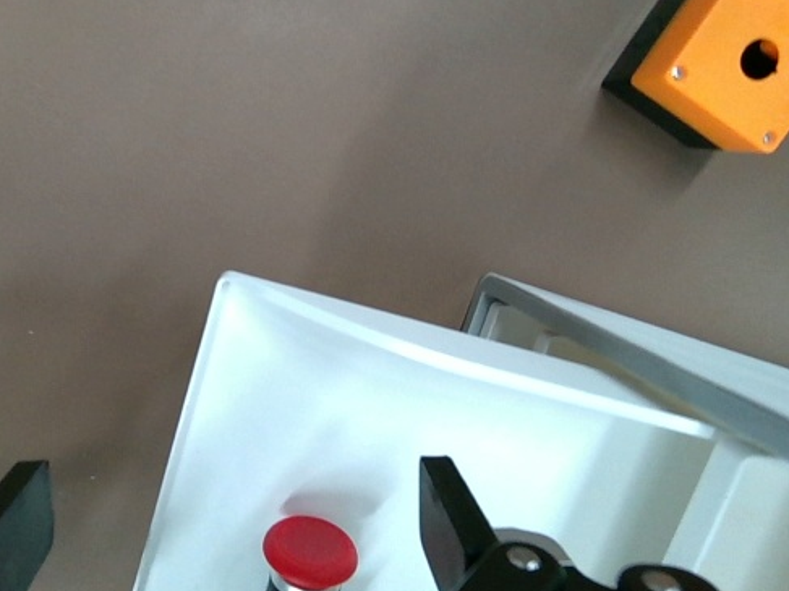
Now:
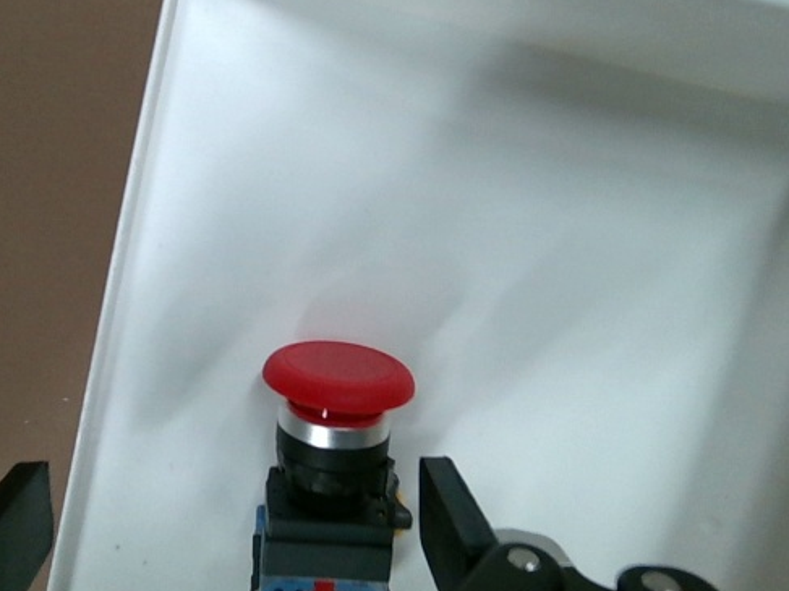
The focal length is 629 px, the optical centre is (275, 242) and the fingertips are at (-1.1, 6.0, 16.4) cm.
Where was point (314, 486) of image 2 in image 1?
out of view
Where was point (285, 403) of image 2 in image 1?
[276, 572]
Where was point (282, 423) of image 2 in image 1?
[273, 579]
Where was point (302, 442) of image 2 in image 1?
out of view
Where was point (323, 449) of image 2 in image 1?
out of view
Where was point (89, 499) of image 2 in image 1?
out of view
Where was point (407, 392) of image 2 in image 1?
[351, 569]
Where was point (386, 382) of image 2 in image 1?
[340, 564]
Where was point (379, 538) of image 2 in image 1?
out of view
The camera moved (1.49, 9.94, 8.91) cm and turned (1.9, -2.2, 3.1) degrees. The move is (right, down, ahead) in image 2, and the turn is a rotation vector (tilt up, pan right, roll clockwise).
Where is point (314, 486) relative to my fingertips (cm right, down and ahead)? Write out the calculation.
Same point in image 1: out of view, so can't triangulate
Depth ≈ 15.3 cm
Right of the camera = (x − centre x) × depth / focal length = (314 − 275) × 15.3 / 629 = 0.9 cm
Down from the camera = (y − centre y) × depth / focal length = (486 − 242) × 15.3 / 629 = 5.9 cm
From the fingertips = (right, down, depth) − fingertips = (0.9, 5.9, 15.3) − (-1.1, 6.0, 16.4) = (2.0, -0.1, -1.1) cm
Is that point where the fingertips would close? maybe
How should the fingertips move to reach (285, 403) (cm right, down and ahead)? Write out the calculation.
Same point in image 1: (276, 572)
Lens distortion: small
Corrected for the turn = (276, 572) rotated by (-1.9, 2.2, -3.1) degrees = (319, 598)
Parallax in y = 598 − 403 = 195 px
Pixels from centre = 598 − 242 = 356 px
Depth = (focal length × move down − pixels from centre × move ahead) / parallax = (629 × 9.94 − 356 × 8.91) / 195 = (6252.26 − 3171.96) / 195 = 3080.3 / 195 = 15.8 cm
Right of the camera = (x − centre x) × depth / focal length = (285 − 275) × 15.8 / 629 = 0.3 cm
Down from the camera = (y − centre y) × depth / focal length = (403 − 242) × 15.8 / 629 = 4.0 cm
From the fingertips = (right, down, depth) − fingertips = (0.3, 4.0, 15.8) − (-1.1, 6.0, 16.4) = (1.4, -2.0, -0.6) cm
Is that point where the fingertips would close? no
